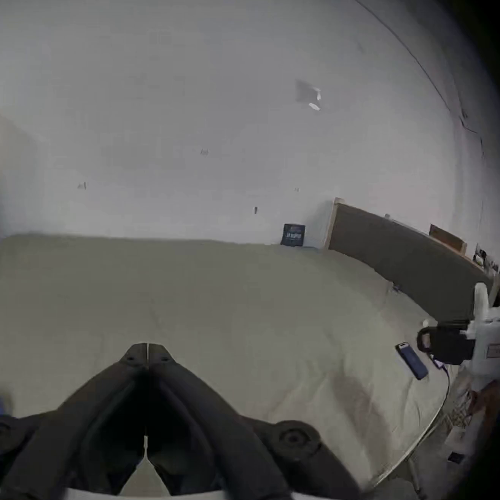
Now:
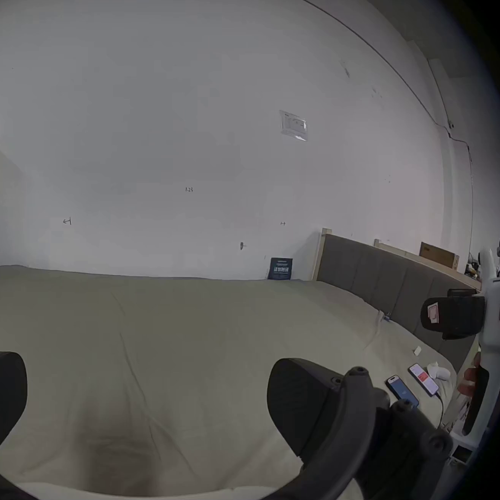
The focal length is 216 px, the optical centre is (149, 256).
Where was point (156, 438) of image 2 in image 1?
hidden
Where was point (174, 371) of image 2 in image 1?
[197, 323]
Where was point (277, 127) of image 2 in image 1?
[290, 95]
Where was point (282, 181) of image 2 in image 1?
[295, 148]
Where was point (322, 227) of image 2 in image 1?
[334, 196]
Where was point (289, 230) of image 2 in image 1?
[302, 197]
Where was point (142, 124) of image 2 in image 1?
[155, 89]
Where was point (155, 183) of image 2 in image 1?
[170, 146]
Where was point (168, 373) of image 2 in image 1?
[191, 324]
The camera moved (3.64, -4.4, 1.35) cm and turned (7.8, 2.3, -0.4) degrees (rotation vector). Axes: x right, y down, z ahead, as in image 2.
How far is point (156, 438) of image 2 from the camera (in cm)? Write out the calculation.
In image 1: hidden, so can't triangulate
Depth by eye ≈ 28.9 cm
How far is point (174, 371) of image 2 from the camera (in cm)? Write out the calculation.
In image 1: (197, 323)
Lens distortion: too large to triangulate
Depth by eye ≈ 46.5 cm
